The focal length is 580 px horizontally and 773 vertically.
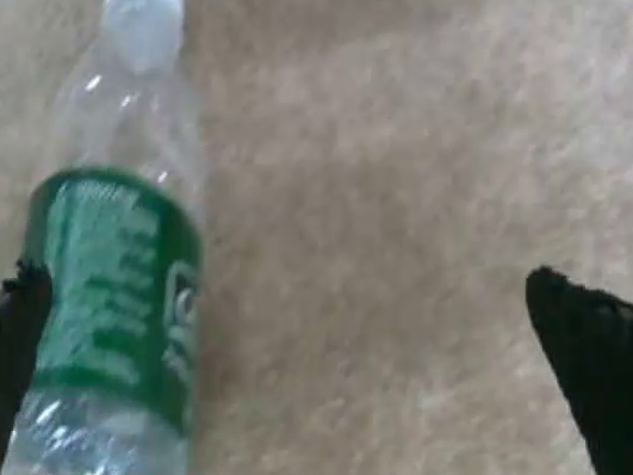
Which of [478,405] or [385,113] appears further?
[385,113]

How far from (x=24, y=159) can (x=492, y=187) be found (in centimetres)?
20.9

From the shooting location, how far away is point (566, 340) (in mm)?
118

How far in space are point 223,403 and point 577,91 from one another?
0.21 metres

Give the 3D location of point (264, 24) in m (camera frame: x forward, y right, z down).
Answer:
(0.292, -0.027, -0.079)

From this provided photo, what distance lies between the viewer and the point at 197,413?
0.702 feet

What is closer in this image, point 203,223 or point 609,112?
point 203,223

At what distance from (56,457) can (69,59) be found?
159 millimetres

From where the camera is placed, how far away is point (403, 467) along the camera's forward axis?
0.725ft

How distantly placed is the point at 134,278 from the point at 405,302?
0.399ft

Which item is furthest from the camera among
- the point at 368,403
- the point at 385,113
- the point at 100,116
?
the point at 385,113

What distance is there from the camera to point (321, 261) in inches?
9.74

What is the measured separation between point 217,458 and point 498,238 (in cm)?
14.4

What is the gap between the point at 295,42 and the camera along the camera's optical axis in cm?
29.2

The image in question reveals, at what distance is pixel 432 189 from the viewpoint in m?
0.27

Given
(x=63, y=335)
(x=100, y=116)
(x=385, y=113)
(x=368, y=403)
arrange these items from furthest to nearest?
(x=385, y=113), (x=368, y=403), (x=100, y=116), (x=63, y=335)

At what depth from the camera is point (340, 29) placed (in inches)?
11.79

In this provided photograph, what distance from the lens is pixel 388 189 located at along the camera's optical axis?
0.877ft

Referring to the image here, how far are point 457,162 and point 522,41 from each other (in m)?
0.07

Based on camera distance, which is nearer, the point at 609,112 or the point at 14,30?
the point at 14,30

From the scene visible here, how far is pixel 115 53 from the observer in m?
0.22

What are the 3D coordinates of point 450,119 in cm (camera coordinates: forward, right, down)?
(28.8, 6.2, -4.1)

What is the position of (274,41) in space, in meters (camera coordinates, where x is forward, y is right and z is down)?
(0.290, -0.021, -0.072)
